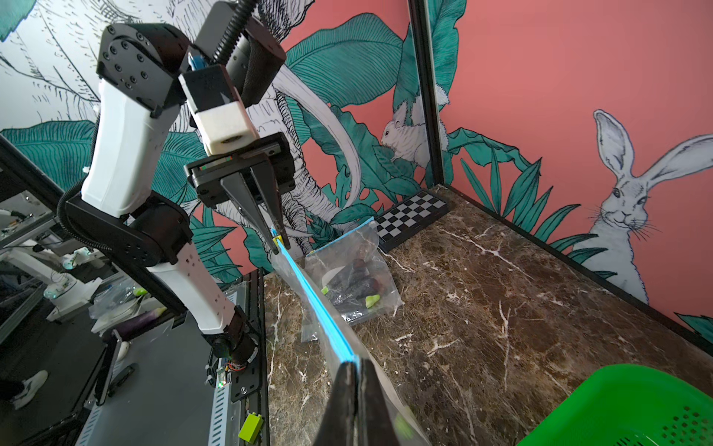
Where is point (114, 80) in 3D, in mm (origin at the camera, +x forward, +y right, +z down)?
(242, -232, -135)

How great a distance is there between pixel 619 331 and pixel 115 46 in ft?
2.548

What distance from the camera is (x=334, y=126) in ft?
2.461

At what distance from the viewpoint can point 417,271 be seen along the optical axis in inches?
26.16

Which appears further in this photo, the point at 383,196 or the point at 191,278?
the point at 383,196

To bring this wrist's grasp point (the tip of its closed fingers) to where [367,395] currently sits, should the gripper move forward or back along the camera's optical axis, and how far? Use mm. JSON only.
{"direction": "back", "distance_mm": 21}

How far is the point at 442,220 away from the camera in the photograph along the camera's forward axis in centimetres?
76.9

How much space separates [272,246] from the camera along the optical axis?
24.1cm

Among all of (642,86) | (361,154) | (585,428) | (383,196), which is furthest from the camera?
(383,196)

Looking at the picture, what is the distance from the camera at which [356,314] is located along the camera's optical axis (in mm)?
599

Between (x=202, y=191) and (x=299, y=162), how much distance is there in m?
0.554

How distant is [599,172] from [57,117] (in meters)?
1.119

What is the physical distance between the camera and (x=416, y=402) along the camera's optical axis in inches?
17.73

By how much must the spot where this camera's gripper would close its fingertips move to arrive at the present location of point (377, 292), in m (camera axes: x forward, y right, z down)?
(0.529, 0.061, 0.096)

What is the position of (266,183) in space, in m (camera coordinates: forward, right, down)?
(0.243, -0.085, -0.041)

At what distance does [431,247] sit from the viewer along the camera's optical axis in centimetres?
70.5

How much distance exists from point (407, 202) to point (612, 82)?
514 millimetres

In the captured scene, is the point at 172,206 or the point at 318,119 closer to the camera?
the point at 172,206

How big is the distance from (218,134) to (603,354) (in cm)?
61.8

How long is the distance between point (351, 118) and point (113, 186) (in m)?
0.595

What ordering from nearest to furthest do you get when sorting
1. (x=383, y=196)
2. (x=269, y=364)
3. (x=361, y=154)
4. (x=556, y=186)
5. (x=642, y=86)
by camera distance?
(x=642, y=86) < (x=556, y=186) < (x=269, y=364) < (x=361, y=154) < (x=383, y=196)

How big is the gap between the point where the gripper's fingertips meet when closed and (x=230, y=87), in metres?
0.181

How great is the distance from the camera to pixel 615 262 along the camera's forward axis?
486 mm

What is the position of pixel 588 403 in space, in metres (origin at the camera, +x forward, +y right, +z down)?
(0.313, 0.296, 0.204)

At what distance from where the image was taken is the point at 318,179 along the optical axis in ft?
2.671

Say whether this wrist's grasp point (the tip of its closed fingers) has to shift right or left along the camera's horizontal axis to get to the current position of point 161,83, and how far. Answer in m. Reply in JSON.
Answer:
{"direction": "left", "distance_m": 0.191}
